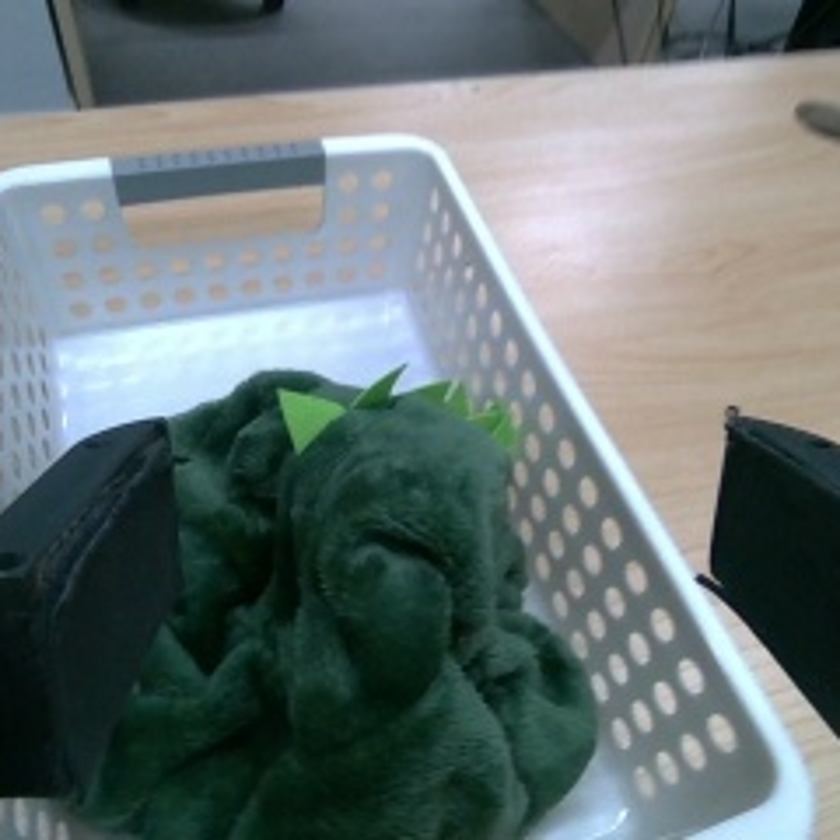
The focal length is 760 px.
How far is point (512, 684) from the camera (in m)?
0.20
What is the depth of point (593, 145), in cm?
44.6
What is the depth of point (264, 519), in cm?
21.6
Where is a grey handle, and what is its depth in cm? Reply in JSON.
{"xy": [218, 169], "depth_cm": 28.3}
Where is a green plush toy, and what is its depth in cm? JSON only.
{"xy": [362, 614], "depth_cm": 15.1}
